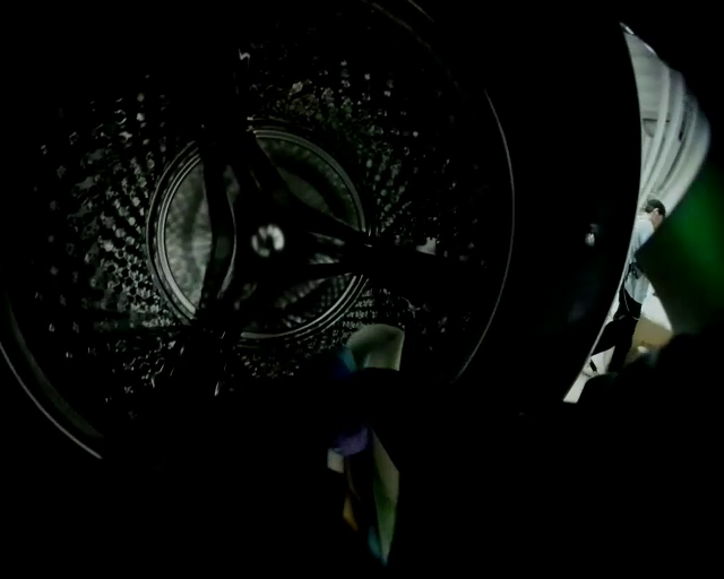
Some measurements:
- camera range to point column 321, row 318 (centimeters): 47.5
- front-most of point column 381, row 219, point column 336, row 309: point column 381, row 219
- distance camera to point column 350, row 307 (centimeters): 47.6
